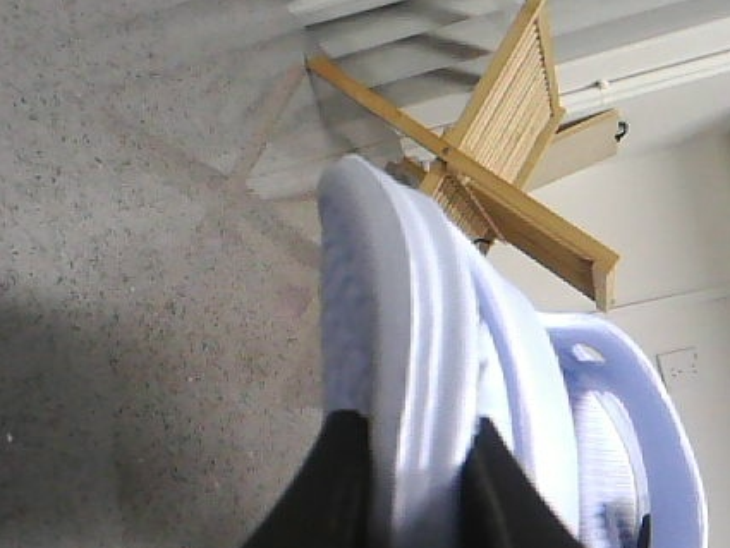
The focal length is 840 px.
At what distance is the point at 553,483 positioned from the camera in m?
0.150

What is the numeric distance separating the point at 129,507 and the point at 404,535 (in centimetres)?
36.1

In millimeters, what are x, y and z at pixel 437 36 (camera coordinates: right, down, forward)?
(93, -304, 1072)

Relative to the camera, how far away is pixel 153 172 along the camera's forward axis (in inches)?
20.58

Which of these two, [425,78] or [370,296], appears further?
[425,78]

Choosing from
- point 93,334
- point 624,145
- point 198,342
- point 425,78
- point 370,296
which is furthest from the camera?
point 624,145

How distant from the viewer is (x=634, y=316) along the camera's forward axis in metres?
1.778

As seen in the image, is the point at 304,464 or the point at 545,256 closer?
the point at 304,464

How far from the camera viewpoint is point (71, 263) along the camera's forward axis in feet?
1.372

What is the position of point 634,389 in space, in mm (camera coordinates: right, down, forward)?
(82, 35, 254)

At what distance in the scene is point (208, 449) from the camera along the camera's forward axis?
0.518 m

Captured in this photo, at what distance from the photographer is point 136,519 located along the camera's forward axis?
0.427 meters

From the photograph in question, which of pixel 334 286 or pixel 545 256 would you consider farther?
pixel 545 256

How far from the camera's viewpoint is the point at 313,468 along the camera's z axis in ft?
0.318

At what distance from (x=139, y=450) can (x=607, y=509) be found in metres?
0.265

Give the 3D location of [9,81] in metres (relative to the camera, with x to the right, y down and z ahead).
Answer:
(-0.164, -0.089, 0.401)

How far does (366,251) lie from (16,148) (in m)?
0.324

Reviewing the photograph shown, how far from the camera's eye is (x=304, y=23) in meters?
0.975

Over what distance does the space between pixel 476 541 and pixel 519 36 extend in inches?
33.06

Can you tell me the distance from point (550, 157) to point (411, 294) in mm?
1495

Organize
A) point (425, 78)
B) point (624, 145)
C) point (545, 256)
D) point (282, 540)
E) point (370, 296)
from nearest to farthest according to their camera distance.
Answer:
point (282, 540), point (370, 296), point (545, 256), point (425, 78), point (624, 145)

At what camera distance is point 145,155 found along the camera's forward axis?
0.517 meters

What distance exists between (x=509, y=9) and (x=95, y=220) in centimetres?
72.8
